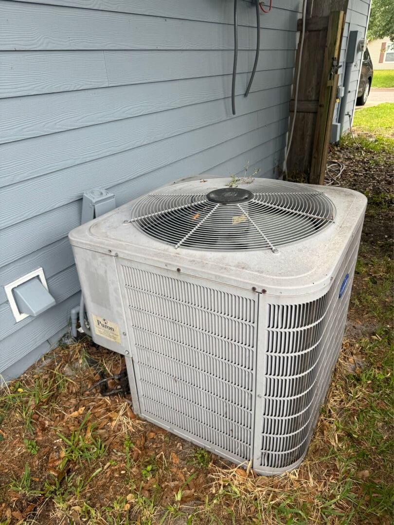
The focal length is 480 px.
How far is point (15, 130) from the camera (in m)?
1.633
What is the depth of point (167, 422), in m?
1.691
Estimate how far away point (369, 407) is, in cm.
181.3
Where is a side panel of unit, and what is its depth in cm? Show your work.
Position in the image: (297, 366)
Edges: (264, 473), (361, 219)
Size in the image = √((361 - 264)² + (473 - 219)²) = 272 px
True size ≈ 79.2 cm
Depth = focal length × true size / size in the image = 480 × 79.2 / 272 = 139.8 cm
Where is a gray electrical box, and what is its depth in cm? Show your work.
Position in the image: (96, 203)
Edges: (80, 218), (112, 193)
Size in the image = √((112 - 80)² + (218 - 193)²) = 41 px
True size ≈ 15.7 cm
Depth = focal length × true size / size in the image = 480 × 15.7 / 41 = 183.8 cm
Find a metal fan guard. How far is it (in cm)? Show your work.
Position in the image: (234, 216)
Edges: (131, 216), (334, 211)
Size in the image = √((334 - 131)² + (216 - 211)²) = 203 px
True size ≈ 65.4 cm
Depth = focal length × true size / size in the image = 480 × 65.4 / 203 = 154.6 cm
